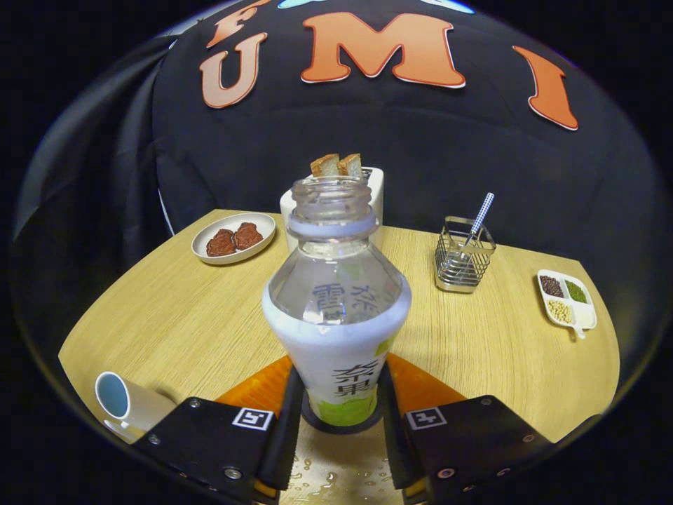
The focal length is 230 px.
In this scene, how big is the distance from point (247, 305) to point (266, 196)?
41.8cm

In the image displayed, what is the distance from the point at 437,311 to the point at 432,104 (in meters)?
0.416

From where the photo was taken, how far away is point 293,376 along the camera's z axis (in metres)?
0.107

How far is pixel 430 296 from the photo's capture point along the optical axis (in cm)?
31.0

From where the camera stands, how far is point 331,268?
79mm

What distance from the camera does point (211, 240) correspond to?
469 mm

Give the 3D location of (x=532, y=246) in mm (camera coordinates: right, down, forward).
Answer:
(458, -23, 393)

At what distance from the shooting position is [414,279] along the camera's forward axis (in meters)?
0.348

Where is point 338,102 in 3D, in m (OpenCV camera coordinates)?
(0.002, -0.363, 0.383)

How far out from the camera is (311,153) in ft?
1.606

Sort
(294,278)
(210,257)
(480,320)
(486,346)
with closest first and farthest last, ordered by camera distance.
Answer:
(294,278) < (486,346) < (480,320) < (210,257)

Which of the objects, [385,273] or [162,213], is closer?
[385,273]

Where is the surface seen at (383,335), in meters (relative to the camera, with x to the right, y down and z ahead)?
(0.016, 0.033, 0.074)

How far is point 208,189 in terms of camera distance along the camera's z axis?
0.712m

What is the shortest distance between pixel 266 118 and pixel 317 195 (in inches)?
22.38

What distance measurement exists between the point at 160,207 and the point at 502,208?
1.224 metres

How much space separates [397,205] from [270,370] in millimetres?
456

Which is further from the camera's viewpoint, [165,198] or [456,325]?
[165,198]

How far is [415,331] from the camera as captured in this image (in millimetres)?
260

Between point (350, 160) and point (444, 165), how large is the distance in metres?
0.218

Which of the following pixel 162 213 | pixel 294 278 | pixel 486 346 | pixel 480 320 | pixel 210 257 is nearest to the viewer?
pixel 294 278

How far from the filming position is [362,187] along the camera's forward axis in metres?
0.076

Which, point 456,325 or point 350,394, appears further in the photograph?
point 456,325
